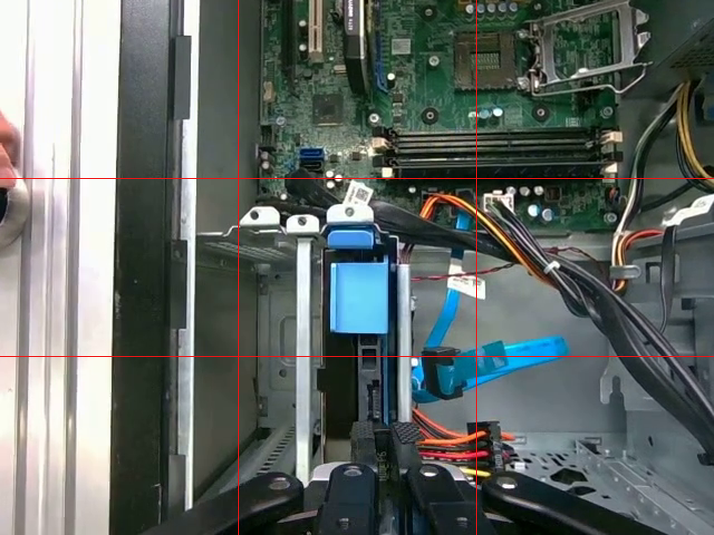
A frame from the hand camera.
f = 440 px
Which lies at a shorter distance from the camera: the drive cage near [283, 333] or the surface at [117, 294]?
The surface at [117, 294] is closer.
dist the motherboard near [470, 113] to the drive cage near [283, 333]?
Roughly 20.3cm.
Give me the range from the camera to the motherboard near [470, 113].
The camera is 30.3cm from the motherboard near [470, 113].
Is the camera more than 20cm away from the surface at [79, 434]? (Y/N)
Y.
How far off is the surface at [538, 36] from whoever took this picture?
Roughly 29.7cm.
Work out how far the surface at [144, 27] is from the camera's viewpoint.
15.6cm.
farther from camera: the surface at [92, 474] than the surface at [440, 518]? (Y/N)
Y.
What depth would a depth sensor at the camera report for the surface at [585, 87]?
It's 28.7cm away.
